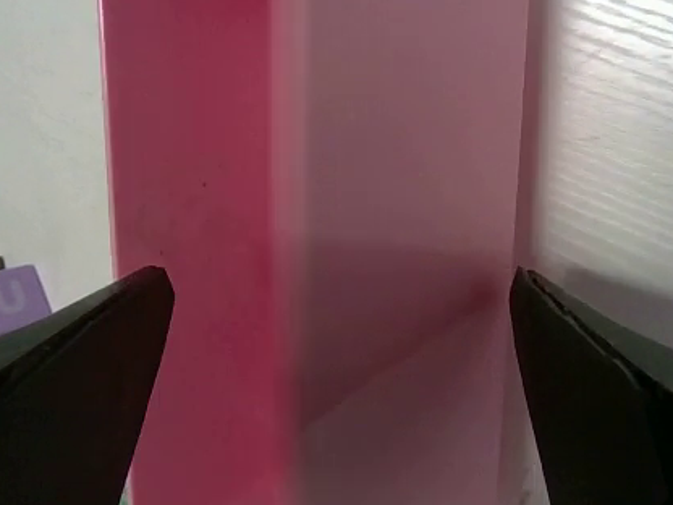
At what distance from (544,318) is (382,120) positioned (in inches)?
2.01

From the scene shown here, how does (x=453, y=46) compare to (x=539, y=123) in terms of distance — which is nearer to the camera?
(x=453, y=46)

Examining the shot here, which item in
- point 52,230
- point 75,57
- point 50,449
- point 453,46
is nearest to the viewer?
point 50,449

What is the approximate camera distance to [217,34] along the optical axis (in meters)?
0.152

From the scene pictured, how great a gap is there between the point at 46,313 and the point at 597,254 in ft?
0.893

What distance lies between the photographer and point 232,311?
0.556ft

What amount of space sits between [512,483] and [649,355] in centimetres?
10.5

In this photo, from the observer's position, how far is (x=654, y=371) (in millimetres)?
87

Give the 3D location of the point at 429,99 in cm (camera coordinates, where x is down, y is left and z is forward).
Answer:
(-2.9, -1.8, 11.9)

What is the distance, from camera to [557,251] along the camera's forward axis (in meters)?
0.161

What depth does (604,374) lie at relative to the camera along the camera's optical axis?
0.094 meters

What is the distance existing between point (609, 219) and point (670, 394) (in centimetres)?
8.2

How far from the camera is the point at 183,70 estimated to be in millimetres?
148

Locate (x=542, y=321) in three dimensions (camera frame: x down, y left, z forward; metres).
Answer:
(0.014, -0.041, 0.126)

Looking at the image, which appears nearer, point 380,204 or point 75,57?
point 380,204

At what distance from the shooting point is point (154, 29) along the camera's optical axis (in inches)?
5.59

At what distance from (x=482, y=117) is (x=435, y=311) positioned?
0.138 ft

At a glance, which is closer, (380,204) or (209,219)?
(380,204)

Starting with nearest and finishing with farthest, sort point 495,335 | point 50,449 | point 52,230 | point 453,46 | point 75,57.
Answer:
point 50,449, point 453,46, point 495,335, point 75,57, point 52,230

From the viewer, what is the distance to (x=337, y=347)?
115 millimetres

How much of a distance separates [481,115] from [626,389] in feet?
0.217

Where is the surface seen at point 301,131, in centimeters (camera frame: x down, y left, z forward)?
(-1.9, 0.5, 10.1)

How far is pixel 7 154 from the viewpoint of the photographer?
32.4 cm
